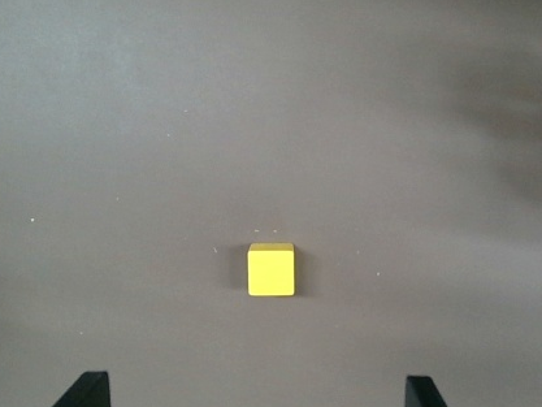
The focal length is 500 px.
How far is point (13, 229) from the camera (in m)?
0.592
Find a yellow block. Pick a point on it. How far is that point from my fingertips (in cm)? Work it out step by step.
Where the fingertips would meet: pixel (262, 388), depth ≈ 16.4 cm
Yellow block: pixel (269, 271), depth ≈ 54.1 cm
Forward = object depth - fingertip depth = 54.1 - 16.4 = 37.7 cm
Right of the fingertips ≈ -1.7 cm
Down from the fingertips ≈ 1.1 cm
Distance = √(forward² + right² + down²) = √(37.7² + (-1.7)² + 1.1²) = 37.8 cm
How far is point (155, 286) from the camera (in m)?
0.596
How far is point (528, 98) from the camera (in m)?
0.565
